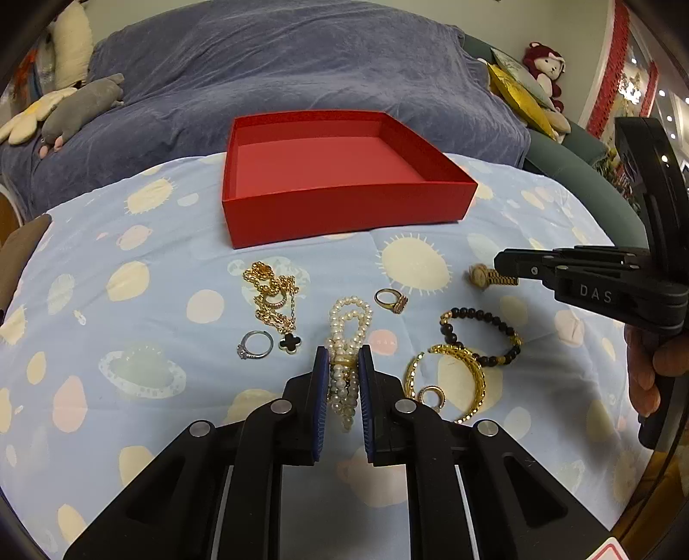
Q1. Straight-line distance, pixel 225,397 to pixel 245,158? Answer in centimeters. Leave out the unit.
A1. 30.3

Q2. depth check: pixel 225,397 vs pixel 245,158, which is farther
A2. pixel 245,158

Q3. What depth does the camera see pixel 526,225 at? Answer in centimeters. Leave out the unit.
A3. 30.6

